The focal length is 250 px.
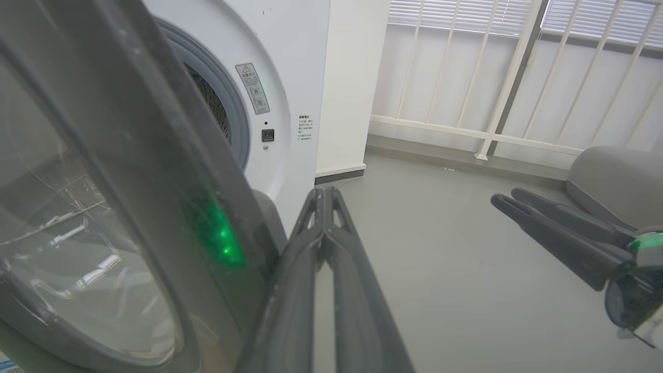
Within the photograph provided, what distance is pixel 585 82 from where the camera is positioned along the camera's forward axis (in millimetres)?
1450

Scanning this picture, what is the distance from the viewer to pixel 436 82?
5.720 ft

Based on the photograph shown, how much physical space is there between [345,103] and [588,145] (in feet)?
5.497

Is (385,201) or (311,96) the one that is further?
(385,201)

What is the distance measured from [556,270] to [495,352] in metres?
0.507

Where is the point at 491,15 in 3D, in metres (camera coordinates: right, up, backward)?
(0.960, 0.972, -1.458)

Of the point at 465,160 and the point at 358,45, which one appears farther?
the point at 465,160

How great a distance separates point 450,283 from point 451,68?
144.8 cm

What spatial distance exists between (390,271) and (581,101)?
1718mm

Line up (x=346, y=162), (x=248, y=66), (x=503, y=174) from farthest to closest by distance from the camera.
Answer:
(x=503, y=174)
(x=346, y=162)
(x=248, y=66)

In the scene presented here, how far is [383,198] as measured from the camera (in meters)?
1.263

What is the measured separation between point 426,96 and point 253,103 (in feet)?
5.579

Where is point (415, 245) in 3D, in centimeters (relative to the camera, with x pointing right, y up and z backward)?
(32.9, -25.6, -97.5)

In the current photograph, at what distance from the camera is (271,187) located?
1.641 ft

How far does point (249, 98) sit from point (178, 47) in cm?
11.7

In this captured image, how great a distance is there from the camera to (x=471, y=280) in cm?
83.6

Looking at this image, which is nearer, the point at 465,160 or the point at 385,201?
the point at 385,201

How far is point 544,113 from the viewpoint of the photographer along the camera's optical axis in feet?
5.294

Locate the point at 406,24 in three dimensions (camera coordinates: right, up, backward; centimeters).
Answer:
(50.8, 102.0, -165.5)

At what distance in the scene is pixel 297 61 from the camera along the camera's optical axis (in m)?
0.407

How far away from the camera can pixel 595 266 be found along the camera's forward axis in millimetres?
147

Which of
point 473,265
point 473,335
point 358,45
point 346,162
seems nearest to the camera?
point 473,335

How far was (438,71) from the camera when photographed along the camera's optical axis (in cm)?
172.4
